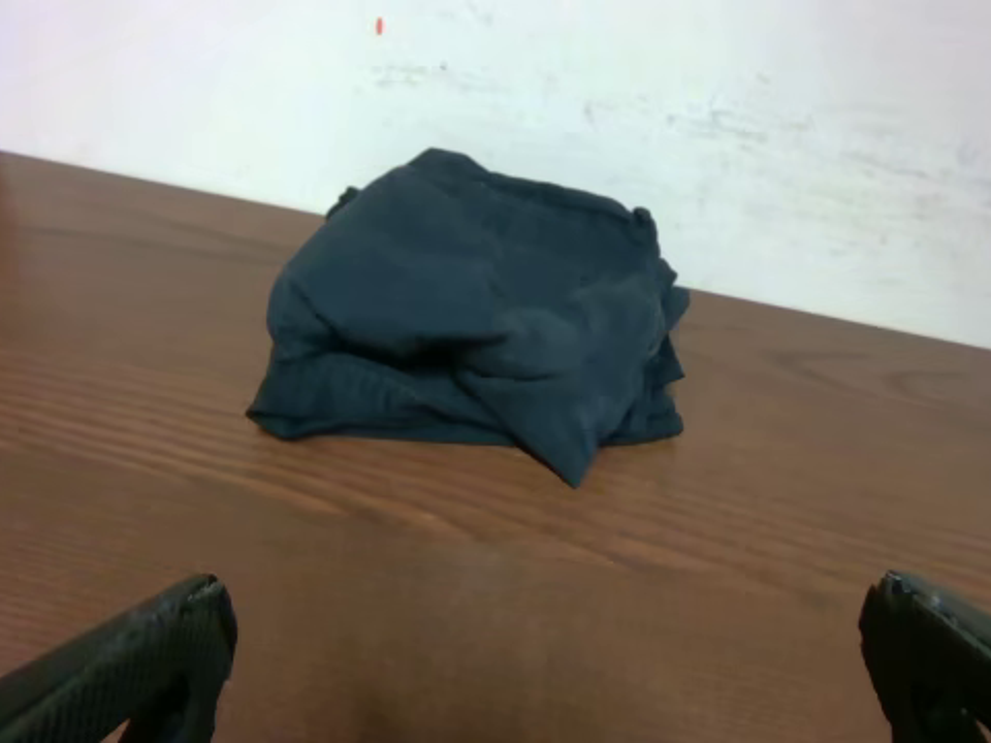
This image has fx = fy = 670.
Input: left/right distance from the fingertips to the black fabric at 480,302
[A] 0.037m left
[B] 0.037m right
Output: A
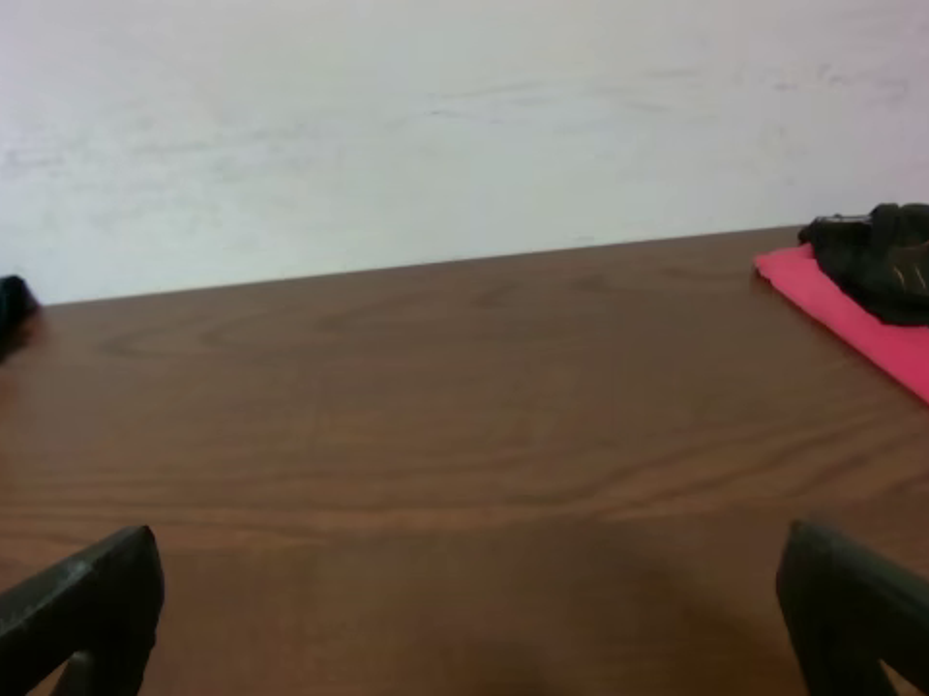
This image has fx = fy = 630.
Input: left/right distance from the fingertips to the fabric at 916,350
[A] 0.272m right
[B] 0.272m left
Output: A
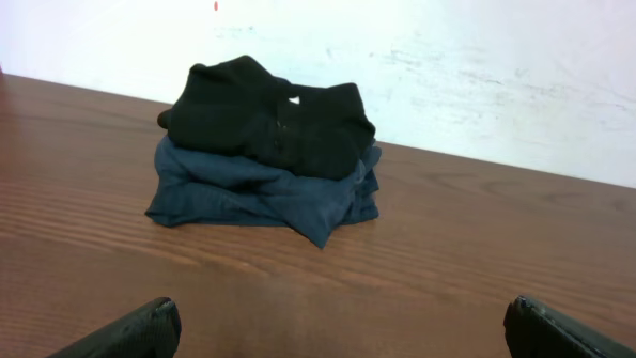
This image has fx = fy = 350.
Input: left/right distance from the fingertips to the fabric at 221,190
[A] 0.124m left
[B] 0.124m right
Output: A
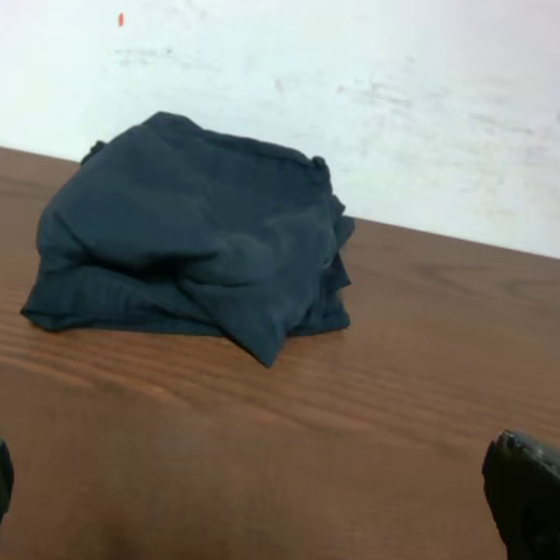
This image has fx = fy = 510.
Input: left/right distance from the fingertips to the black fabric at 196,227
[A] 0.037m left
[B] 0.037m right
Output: A
